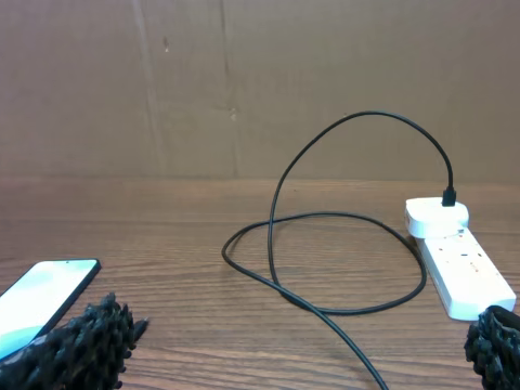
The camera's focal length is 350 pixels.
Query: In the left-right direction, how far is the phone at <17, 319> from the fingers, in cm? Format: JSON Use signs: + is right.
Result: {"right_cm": -28.1}
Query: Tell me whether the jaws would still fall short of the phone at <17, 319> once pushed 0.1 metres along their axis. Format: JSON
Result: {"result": true}
